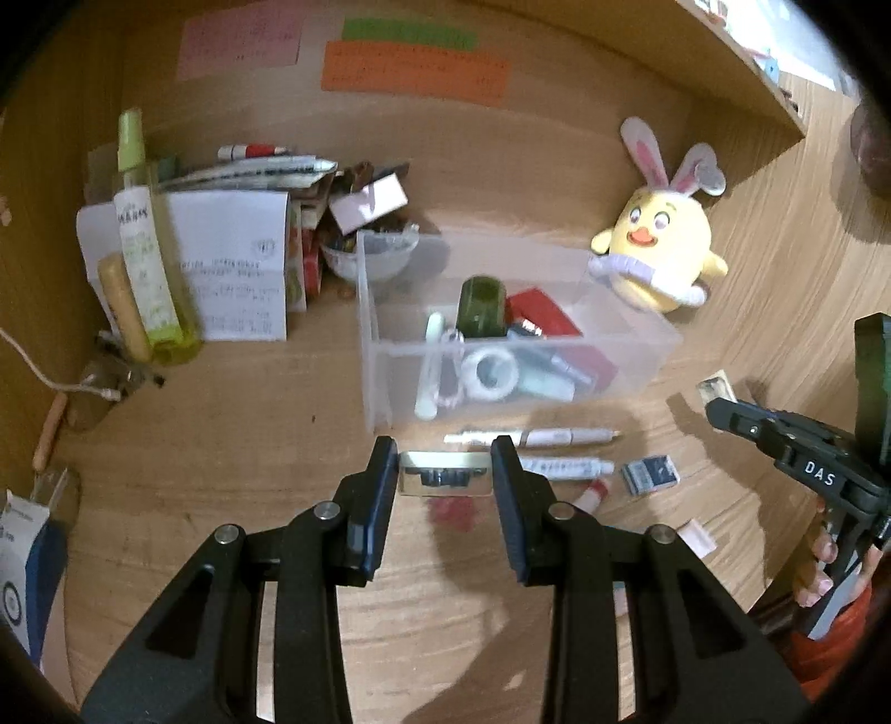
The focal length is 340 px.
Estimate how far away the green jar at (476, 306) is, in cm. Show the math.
True size ~ 4.1 cm
Opposite edges: (458, 308), (506, 305)
Size in pixels = sqrt((506 - 458)**2 + (308 - 305)**2) = 48 px
Distance = focal length * true size / size in pixels = 340 * 4.1 / 48 = 29.0 cm
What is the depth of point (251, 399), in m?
0.23
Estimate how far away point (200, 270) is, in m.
0.22
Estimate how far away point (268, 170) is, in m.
0.23
